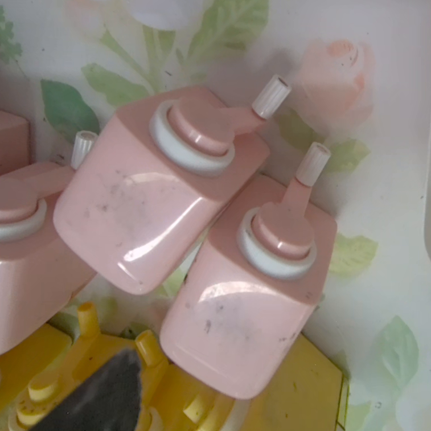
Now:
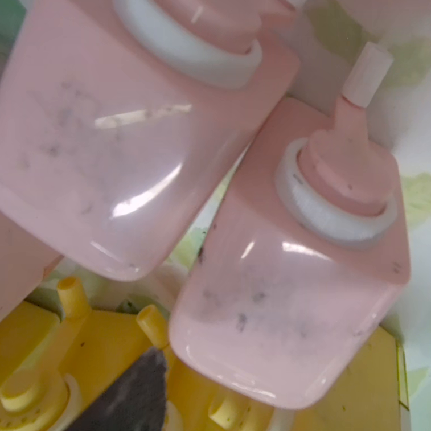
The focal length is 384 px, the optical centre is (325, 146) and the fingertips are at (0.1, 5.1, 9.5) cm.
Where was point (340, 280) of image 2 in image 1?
[272, 301]
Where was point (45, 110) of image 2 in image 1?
[103, 184]
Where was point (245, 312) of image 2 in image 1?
[210, 319]
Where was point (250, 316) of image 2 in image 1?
[214, 322]
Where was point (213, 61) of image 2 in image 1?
[202, 162]
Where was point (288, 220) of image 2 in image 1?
[241, 259]
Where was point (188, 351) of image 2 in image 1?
[171, 344]
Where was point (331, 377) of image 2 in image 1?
[268, 374]
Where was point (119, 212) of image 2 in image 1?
[139, 247]
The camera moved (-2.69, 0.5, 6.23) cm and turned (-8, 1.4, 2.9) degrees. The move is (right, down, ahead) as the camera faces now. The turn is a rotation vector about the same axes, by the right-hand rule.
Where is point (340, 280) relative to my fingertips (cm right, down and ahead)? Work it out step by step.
In image 1: (272, 301)
Lens distortion: small
With the camera's turn undone = (272, 301) rotated by (8, -1.4, -2.9) degrees = (271, 245)
Parallax in x = 271 - 340 = -69 px
Pixels from centre = 271 - 325 = -54 px
Depth = (focal length × move right - pixels from centre × move ahead) / parallax = (384 × (-2.69) - (-54) × 6.23) / (-69) = (-1032.96 - (-336.42)) / (-69) = -696.54 / (-69) = 10.1 cm
Right of the camera ≈ 0.4 cm
Down from the camera ≈ 3.3 cm
From the fingertips = (right, down, depth) - fingertips = (0.4, 3.3, 10.1) - (0.1, 5.1, 9.5) = (0.3, -1.8, 0.6) cm
Between the fingers? maybe
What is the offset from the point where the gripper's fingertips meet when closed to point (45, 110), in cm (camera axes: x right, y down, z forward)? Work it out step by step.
In image 1: (103, 184)
Lens distortion: small
With the camera's turn undone = (103, 184) rotated by (8, -1.4, -2.9) degrees = (93, 142)
Parallax in x = 93 - 45 = 48 px
Pixels from centre = 93 - 325 = -232 px
Depth = (focal length × move right - pixels from centre × move ahead) / parallax = (384 × (-2.69) - (-232) × 6.23) / 48 = (-1032.96 - (-1445.36)) / 48 = 412.4 / 48 = 8.6 cm
Right of the camera = (x - centre x) × depth / focal length = (45 - 325) × 8.6 / 384 = -6.3 cm
Down from the camera = (y - centre y) × depth / focal length = (110 - 146) × 8.6 / 384 = -0.8 cm
From the fingertips = (right, down, depth) - fingertips = (-6.3, -0.8, 8.6) - (0.1, 5.1, 9.5) = (-6.4, -5.9, -0.9) cm
Between the fingers? no
